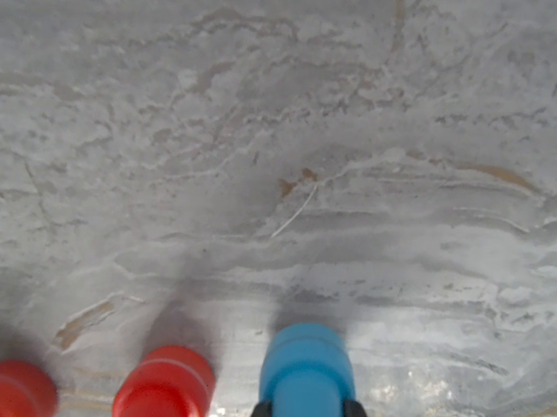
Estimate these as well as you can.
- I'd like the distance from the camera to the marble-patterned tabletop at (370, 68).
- 98 mm
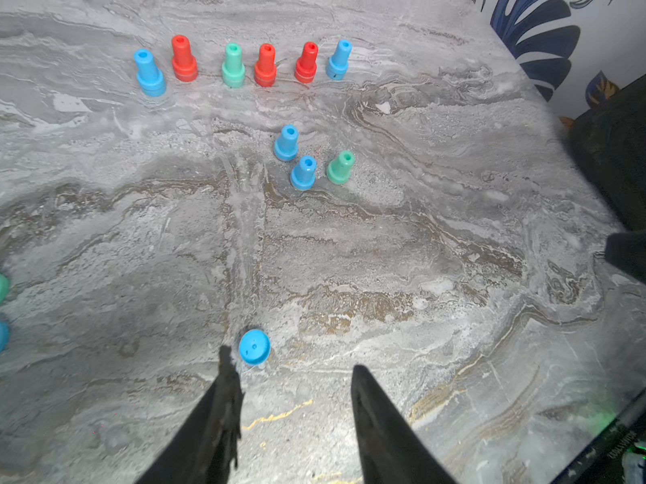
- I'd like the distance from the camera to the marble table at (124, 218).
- 226 mm
